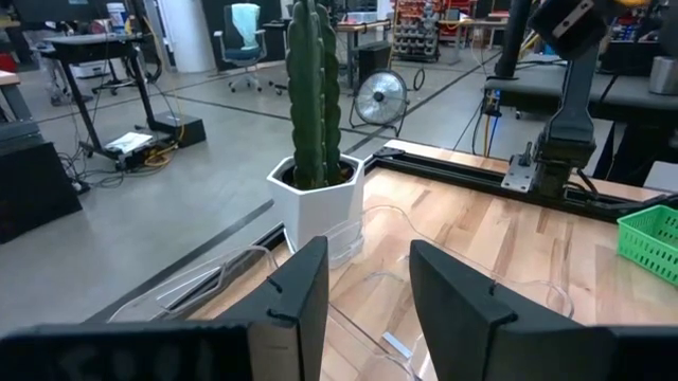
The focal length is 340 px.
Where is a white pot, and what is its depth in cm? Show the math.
Location: (319, 212)
Endpoints: (277, 211), (361, 211)
Apparent size = 361 − 277 = 84 px
Real size ≈ 12.7 cm
Distance from the camera = focal length × real size ÷ apparent size = 340 × 12.7 ÷ 84 = 51.4 cm
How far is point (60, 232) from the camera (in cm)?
212.5
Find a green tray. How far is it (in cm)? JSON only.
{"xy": [639, 248], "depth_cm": 49.8}
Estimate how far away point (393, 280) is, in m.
0.496
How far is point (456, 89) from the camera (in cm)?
476.8
